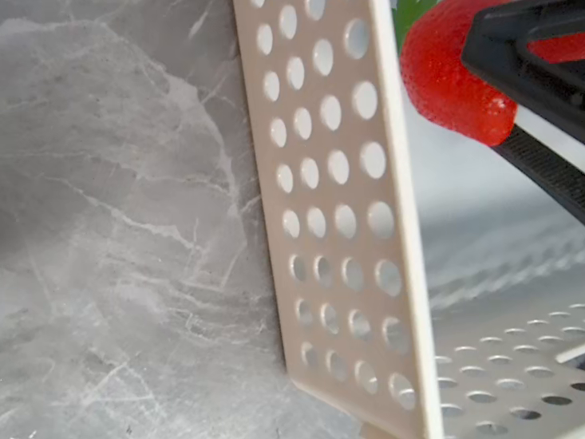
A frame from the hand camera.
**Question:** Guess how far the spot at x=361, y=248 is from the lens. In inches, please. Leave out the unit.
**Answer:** 6.0

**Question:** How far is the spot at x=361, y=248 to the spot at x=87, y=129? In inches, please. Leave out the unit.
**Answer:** 3.7

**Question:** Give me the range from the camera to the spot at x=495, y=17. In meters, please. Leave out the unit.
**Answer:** 0.172

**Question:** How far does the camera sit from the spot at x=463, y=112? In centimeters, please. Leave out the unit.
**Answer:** 18.9

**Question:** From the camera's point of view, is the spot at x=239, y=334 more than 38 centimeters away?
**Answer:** nope

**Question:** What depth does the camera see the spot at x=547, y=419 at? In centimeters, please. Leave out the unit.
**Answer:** 16.9

